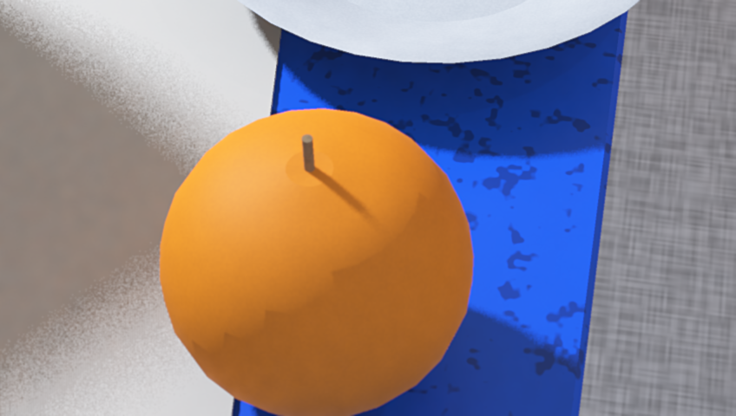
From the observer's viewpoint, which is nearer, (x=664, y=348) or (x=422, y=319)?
(x=422, y=319)

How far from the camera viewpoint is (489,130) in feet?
1.528

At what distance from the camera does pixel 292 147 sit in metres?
0.365

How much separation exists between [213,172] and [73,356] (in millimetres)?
78

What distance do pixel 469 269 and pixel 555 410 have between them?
0.165 feet

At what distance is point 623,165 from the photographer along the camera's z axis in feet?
5.204

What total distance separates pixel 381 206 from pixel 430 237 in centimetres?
1.4

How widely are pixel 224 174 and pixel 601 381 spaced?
1.095 m

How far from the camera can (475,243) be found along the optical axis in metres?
0.438

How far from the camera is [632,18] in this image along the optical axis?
1.722 meters

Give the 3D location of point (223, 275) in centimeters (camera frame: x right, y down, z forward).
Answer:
(-3.3, 1.5, 35.6)

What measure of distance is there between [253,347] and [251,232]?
26 millimetres

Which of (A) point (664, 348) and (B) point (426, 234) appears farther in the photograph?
(A) point (664, 348)

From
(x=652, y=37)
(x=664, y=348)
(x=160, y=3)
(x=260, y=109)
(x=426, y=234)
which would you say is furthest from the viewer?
(x=652, y=37)

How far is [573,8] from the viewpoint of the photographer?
1.559 feet

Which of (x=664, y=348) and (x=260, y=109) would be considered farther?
(x=664, y=348)

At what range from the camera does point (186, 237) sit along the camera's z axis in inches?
14.35

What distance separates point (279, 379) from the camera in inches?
14.18

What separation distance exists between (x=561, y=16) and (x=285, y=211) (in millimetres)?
153

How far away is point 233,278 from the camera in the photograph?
35.4 centimetres

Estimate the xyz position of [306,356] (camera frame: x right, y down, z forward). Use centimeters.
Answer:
(-1.4, 3.4, 35.5)

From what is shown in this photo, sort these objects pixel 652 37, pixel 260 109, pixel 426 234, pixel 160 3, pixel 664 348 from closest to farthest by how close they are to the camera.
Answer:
pixel 426 234, pixel 260 109, pixel 160 3, pixel 664 348, pixel 652 37

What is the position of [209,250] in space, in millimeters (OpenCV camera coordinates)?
(-36, 10, 358)
